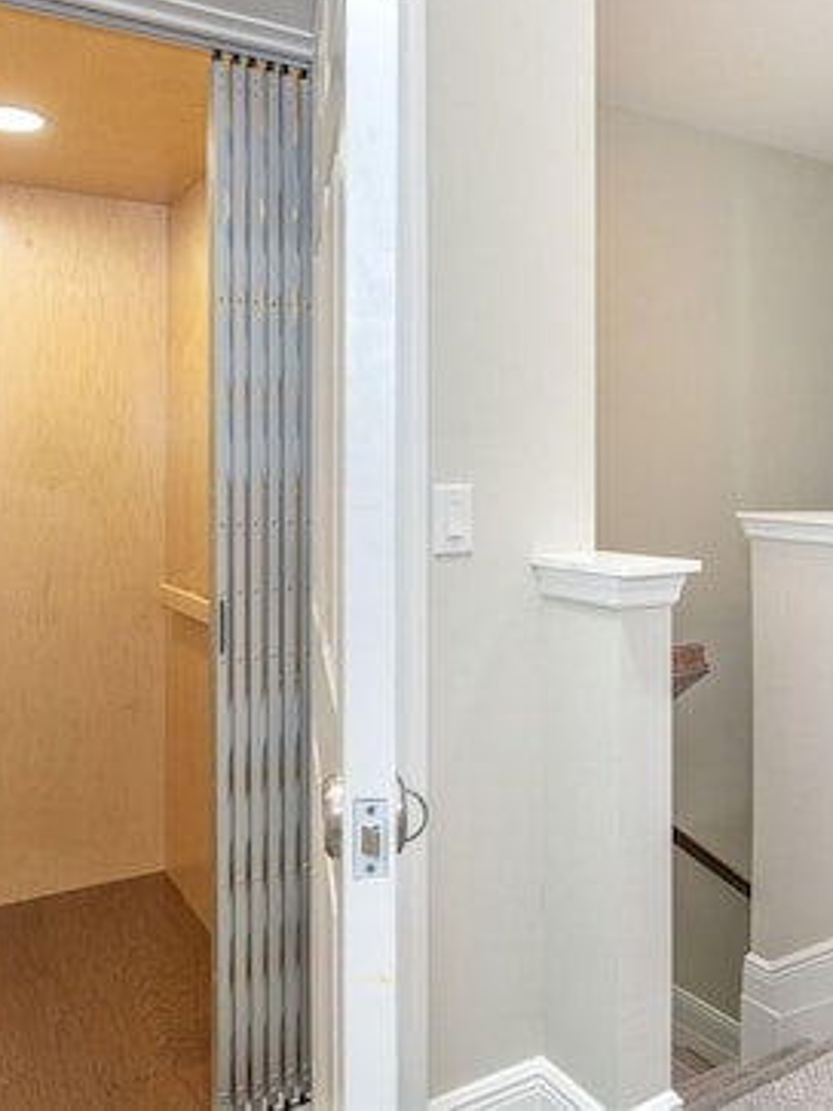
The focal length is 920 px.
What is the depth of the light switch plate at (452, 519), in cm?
159.9
